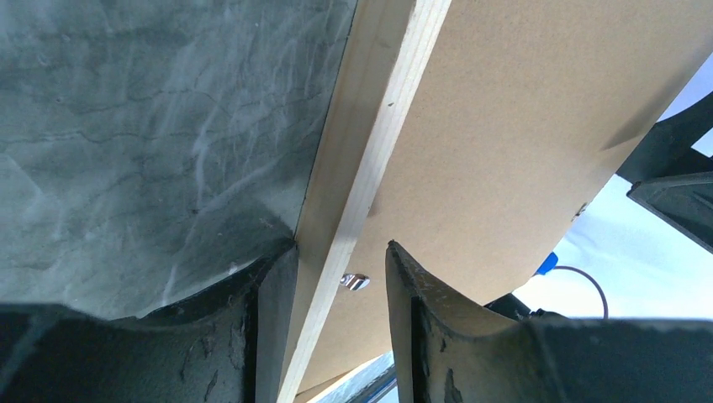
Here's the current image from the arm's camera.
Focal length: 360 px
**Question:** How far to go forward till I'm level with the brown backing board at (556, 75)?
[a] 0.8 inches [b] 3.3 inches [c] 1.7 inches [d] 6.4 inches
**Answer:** [b]

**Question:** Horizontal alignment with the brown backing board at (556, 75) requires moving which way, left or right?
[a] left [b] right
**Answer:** [b]

